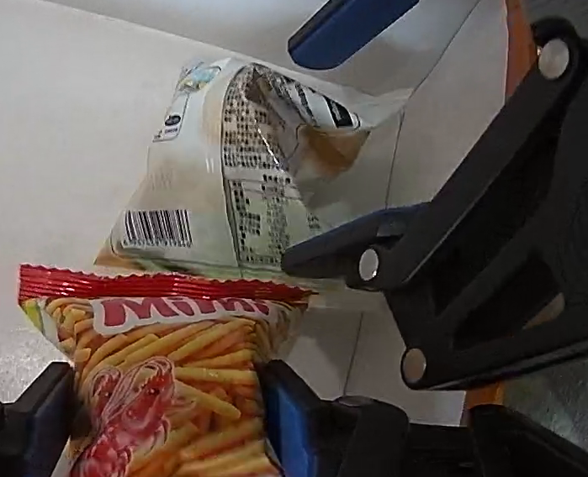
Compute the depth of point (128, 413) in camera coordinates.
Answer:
12.0 centimeters
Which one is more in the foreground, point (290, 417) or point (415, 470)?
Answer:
point (415, 470)
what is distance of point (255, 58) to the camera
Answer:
25.4 centimeters
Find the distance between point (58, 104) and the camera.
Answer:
22.3 centimeters
